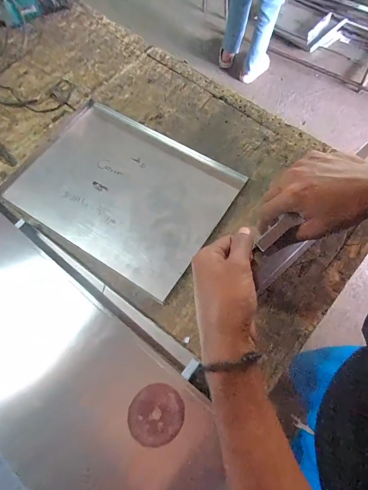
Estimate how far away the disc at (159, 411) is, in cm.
49.2
